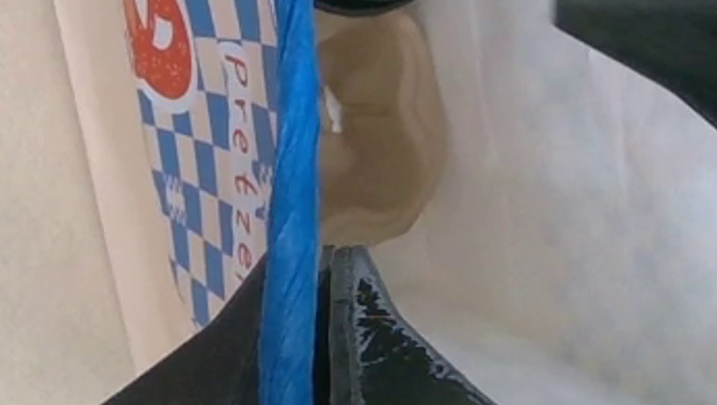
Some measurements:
Operator: Are the camera and the point at (86, 131) separated by more than 0.2 m? Write 1 for yes and 0 for no.
Robot: 1
Operator: Under 0.2 m from the camera, the point at (620, 212)? Write 1 for yes and 0 for no.
Robot: 0
Operator: Would the point at (672, 21) be farther from the viewpoint than the point at (418, 113)? Write 1 for yes and 0 for no.
Robot: 0
Operator: How much is the distance from the point at (364, 221) to the point at (86, 131)?
Robot: Around 0.119 m, point to point.
Operator: What's the distance from my viewpoint to the point at (364, 221)?
Robot: It's roughly 0.377 m from the lens.
